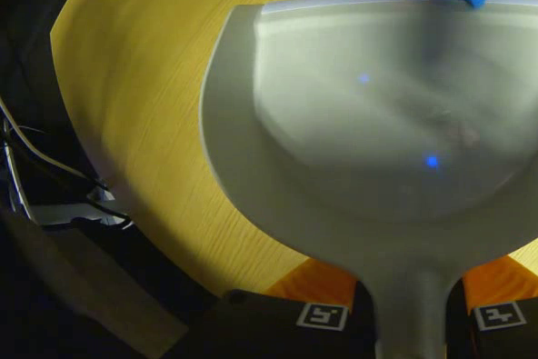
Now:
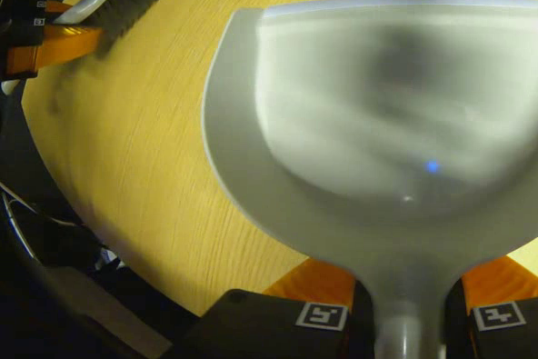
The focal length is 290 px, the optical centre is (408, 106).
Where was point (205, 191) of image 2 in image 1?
hidden
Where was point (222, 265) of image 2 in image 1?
[232, 239]
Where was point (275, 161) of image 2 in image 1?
[313, 148]
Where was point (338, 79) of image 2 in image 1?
[395, 75]
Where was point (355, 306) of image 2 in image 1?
on the gripper
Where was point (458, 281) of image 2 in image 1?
on the gripper
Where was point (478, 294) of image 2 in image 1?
on the gripper
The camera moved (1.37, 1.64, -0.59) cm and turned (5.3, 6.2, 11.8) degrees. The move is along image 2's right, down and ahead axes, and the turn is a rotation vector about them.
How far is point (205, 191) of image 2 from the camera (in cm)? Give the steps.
In image 1: hidden, so can't triangulate
Depth ≈ 14.6 cm
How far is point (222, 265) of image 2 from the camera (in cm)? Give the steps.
In image 1: (232, 239)
Lens distortion: too large to triangulate
Depth ≈ 13.4 cm
